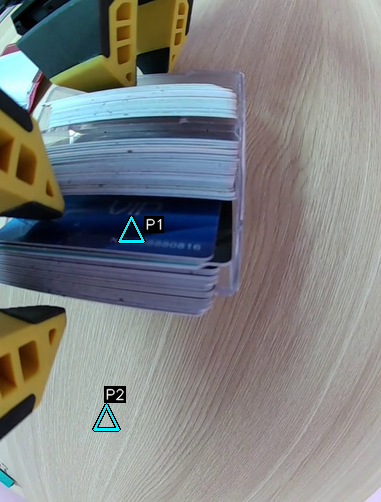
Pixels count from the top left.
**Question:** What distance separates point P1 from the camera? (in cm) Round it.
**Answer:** 8 cm

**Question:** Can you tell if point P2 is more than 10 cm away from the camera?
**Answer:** yes

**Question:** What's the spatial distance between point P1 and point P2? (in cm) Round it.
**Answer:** 16 cm

